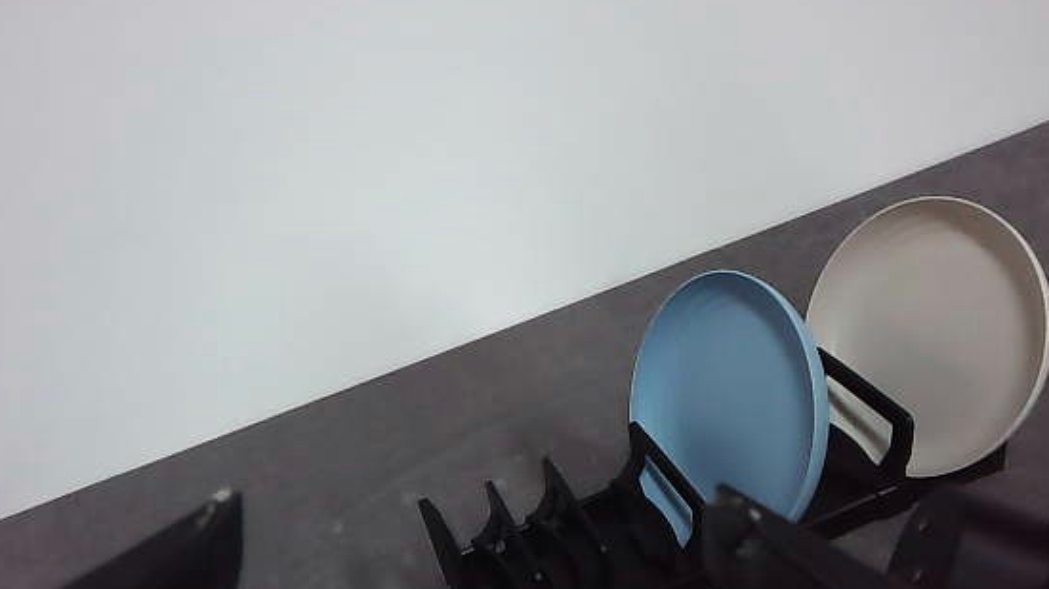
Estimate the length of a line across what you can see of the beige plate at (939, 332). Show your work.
Real size ≈ 18.7 cm
Edge pixels: (871, 215), (1015, 431)
Apparent size = sqrt((1015 - 871)^2 + (431 - 215)^2) = 260 px
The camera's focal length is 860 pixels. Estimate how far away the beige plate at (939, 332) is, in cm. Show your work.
Distance = focal length * real size / apparent size = 860 * 18.7 / 260 = 61.9 cm
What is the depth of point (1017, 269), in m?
0.558
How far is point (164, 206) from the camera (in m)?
0.783
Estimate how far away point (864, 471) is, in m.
0.616
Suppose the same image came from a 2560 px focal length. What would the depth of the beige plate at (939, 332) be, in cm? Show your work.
Distance = focal length * real size / apparent size = 2560 * 18.7 / 260 = 184.1 cm
